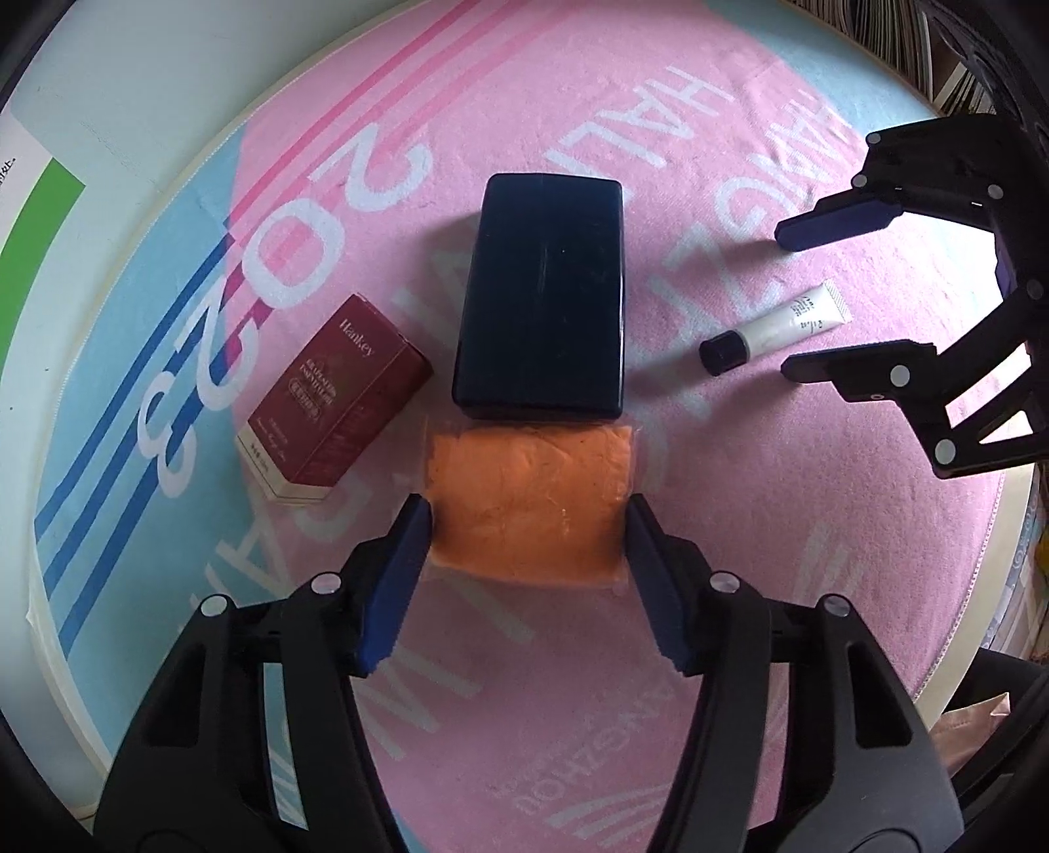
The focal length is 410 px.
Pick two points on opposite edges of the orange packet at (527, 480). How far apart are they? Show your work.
True size ~ 4.7 cm
Endpoints: (527, 424), (527, 584)
Apparent size = 584 - 424 = 160 px
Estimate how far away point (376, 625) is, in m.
0.07
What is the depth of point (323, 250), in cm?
15.6
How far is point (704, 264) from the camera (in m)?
0.14
